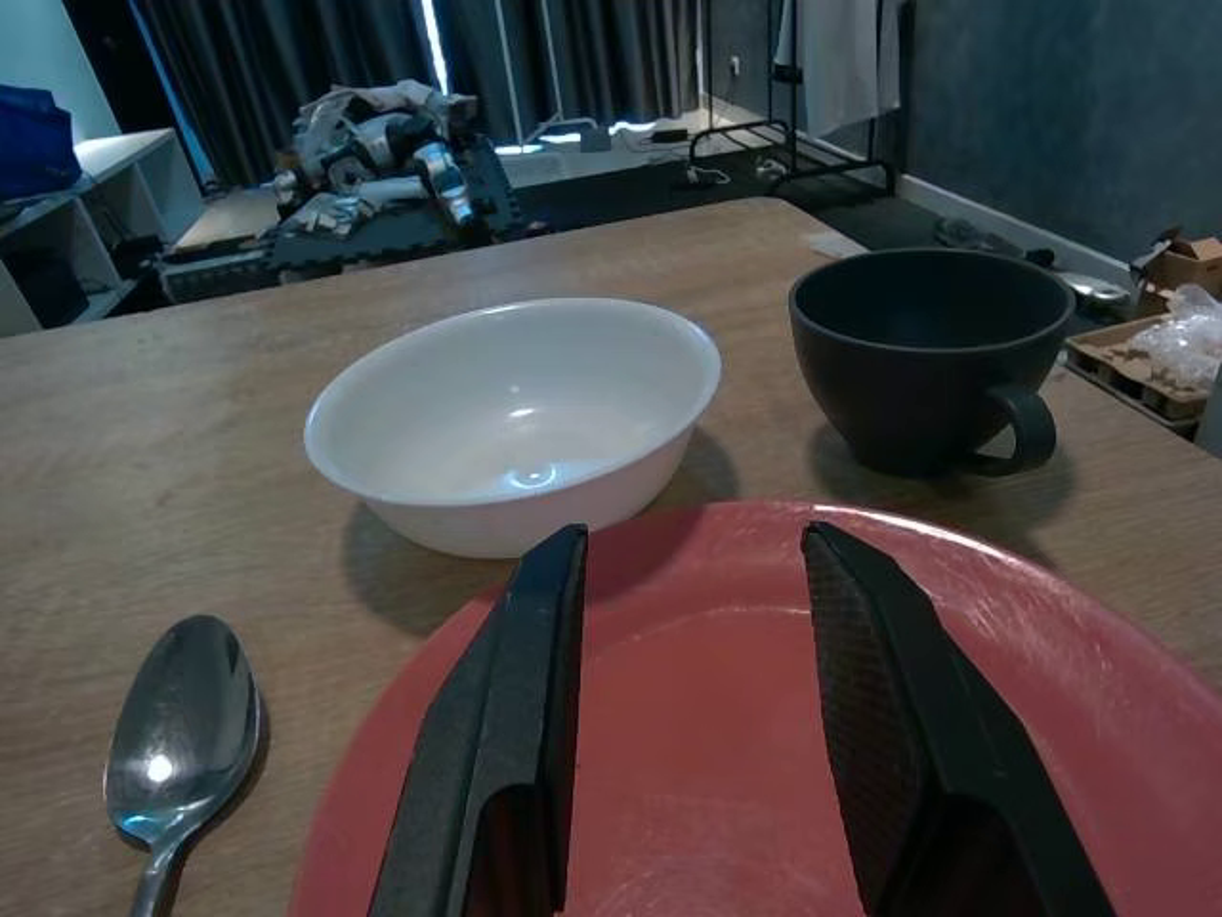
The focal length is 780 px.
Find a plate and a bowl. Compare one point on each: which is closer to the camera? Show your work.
Plate: pixel (707, 816), depth ≈ 18.5 cm
Bowl: pixel (503, 425), depth ≈ 33.2 cm
Depths: 18.5 < 33.2
Closer to the camera: plate
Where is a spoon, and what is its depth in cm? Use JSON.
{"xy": [184, 744], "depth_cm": 21.9}
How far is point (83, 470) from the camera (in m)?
0.381
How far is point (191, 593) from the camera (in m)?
0.289
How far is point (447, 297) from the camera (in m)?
0.521
